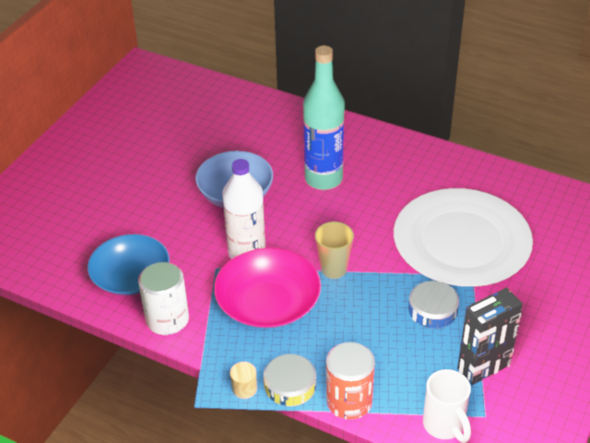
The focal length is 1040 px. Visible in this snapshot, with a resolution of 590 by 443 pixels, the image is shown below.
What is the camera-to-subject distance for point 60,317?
6.028ft

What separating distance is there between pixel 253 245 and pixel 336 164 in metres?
0.26

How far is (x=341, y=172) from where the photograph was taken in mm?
2033

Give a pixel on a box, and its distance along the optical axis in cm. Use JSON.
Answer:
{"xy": [489, 335], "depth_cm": 161.7}

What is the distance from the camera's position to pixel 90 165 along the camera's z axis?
2098mm

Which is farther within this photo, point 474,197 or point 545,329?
point 474,197

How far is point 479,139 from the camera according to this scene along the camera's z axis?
338.5 centimetres

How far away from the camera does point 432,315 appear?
69.14 inches

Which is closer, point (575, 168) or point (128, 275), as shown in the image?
point (128, 275)

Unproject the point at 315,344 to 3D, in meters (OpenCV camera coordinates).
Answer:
(0.035, 0.208, 1.760)

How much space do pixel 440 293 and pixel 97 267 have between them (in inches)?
24.09

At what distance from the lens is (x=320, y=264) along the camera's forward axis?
1862mm

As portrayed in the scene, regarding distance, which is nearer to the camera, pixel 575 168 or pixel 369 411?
pixel 369 411

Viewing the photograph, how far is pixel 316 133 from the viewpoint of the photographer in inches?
76.33

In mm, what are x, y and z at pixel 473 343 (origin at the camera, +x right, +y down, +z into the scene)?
(280, 192, 1632)

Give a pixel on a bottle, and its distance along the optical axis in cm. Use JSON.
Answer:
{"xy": [243, 210], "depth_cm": 180.1}

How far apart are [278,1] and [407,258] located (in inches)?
60.34

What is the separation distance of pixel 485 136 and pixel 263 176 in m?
1.54

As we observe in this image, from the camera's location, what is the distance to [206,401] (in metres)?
1.68
